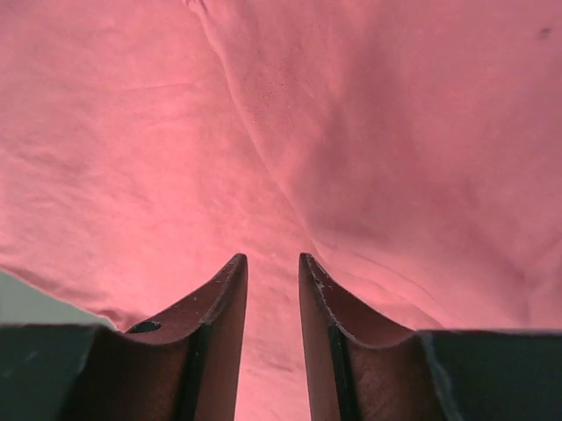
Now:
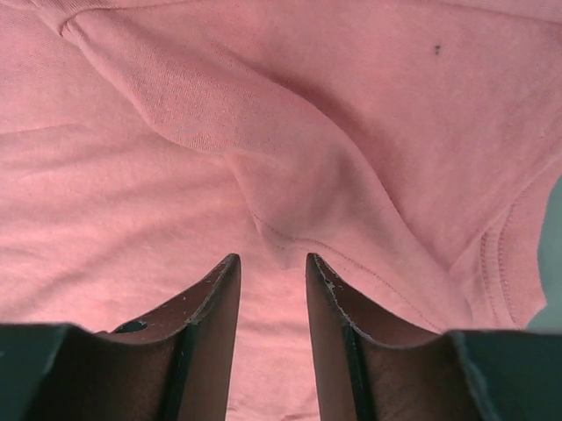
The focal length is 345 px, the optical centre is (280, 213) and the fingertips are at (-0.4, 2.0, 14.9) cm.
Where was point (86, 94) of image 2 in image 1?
[201, 58]
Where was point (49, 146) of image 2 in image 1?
[167, 102]
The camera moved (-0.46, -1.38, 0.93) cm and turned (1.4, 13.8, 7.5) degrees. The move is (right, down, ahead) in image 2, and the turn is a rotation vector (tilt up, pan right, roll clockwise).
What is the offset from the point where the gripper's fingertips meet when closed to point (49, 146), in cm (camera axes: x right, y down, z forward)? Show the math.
In image 1: (167, 102)
Lens distortion: small
With the camera's turn undone = (167, 102) rotated by (-1.4, -13.8, -7.5) degrees = (51, 121)
Parallax in y = 121 - 146 = -25 px
Pixels from centre = 121 - 213 = -92 px
Depth = (focal length * move down - pixels from centre * move ahead) / parallax = (345 * (-1.38) - (-92) * 0.93) / (-25) = (-476.1 - (-85.56)) / (-25) = -390.54 / (-25) = 15.6 cm
Right of the camera: about -10.6 cm
Down from the camera: about -3.1 cm
Offset = (right, down, depth) - fingertips = (-10.6, -3.1, 15.6) - (-0.4, 2.0, 14.9) = (-10.2, -5.1, 0.7) cm
If I closed now, would that point be between the fingertips? no
